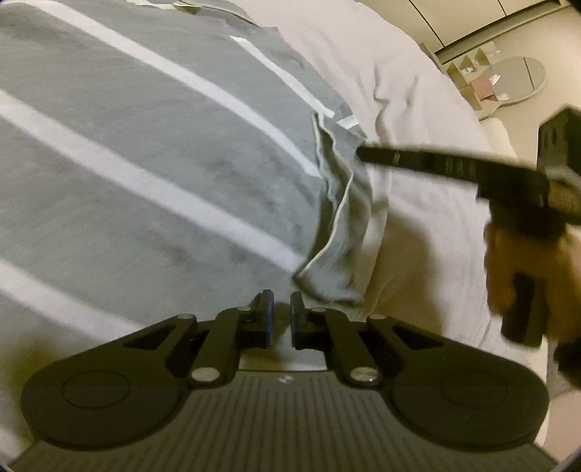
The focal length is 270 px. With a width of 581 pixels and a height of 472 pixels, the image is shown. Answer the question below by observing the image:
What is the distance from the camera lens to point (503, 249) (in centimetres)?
15.7

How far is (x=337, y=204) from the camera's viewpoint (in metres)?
0.207

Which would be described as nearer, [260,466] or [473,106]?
[260,466]

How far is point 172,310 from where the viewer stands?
0.120 meters

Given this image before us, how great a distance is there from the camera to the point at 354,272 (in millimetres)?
208

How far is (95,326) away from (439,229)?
0.332m

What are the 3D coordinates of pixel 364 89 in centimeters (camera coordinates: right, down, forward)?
(10.0, -19.2, 31.3)

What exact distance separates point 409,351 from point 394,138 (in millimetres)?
319

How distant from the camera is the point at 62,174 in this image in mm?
96

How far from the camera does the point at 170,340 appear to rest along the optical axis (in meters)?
0.075

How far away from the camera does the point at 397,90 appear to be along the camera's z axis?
37.0 centimetres

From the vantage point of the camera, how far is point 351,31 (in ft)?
1.207

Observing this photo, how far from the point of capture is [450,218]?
30.2cm

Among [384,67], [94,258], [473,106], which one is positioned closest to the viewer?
[94,258]

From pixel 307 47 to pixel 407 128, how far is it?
179mm

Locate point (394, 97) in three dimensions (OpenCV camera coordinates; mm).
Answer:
(163, -211, 358)

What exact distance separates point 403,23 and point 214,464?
192.5cm

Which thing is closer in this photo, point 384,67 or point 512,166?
point 512,166

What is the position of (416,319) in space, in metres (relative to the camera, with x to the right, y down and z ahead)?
(0.132, 0.087, 0.250)

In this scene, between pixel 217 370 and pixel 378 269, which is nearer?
pixel 217 370

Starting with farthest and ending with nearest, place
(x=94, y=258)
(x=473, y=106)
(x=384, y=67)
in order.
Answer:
(x=473, y=106)
(x=384, y=67)
(x=94, y=258)

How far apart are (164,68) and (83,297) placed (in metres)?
0.144
